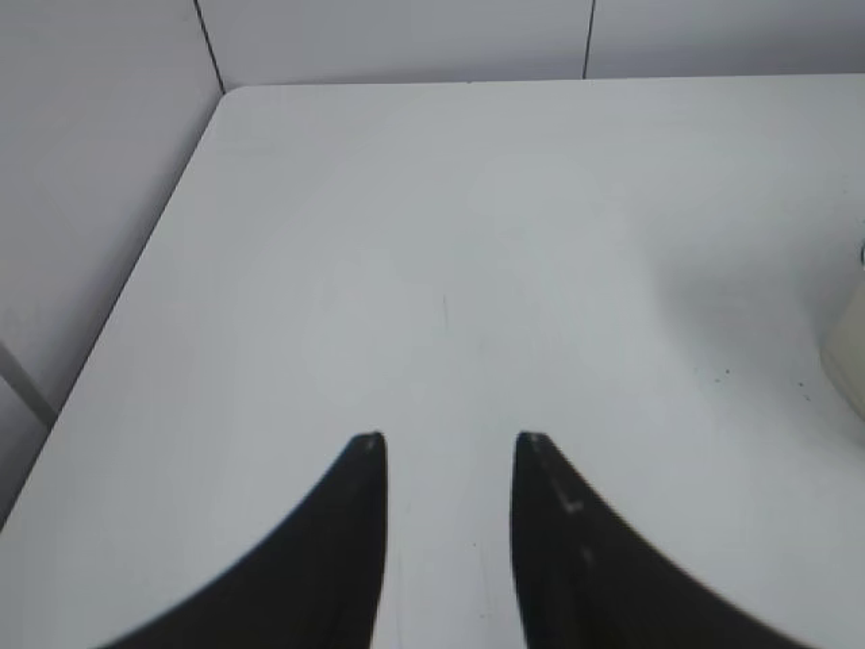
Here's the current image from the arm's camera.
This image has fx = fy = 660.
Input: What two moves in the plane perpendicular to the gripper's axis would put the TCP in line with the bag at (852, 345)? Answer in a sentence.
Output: It's 24.3 centimetres to the right and 9.3 centimetres down.
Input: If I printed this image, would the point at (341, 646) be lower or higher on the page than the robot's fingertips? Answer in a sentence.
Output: The point at (341, 646) is lower in the image.
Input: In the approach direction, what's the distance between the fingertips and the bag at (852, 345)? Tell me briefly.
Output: 26.0 centimetres along the approach axis.
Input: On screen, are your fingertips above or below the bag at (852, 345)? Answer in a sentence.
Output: The fingertips appear below the bag at (852, 345) in the picture.
